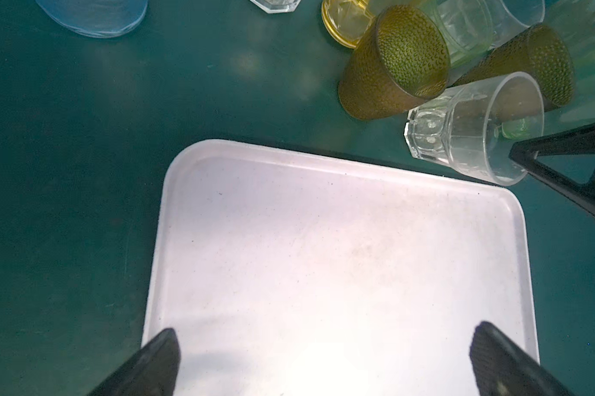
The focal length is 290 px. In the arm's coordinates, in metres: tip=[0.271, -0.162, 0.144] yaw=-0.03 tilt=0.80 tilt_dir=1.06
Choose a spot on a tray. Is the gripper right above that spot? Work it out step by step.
Tray: pixel (331, 270)
Going straight down, the gripper lands at: (242, 286)
Error right in the picture ≈ 0.071 m
Error up in the picture ≈ 0.007 m
Picture right, in the arm's axes = (cos(yaw), sin(yaw)) = (cos(-0.03), sin(-0.03)) = (1.000, -0.030)
Picture up, in the arm's axes = (-sin(yaw), cos(yaw)) = (0.030, 1.000)
Move = error right × picture right + error up × picture up = 0.071 × (1.000, -0.030) + 0.007 × (0.030, 1.000) = (0.071, 0.005) m
Goal = tip + move = (0.271, -0.162) + (0.071, 0.005) = (0.342, -0.157) m
Distance to move = √(0.071² + 0.005²) = 0.071 m
Lined up (within 0.02 m)? 0.071 ≥ 0.02, so no
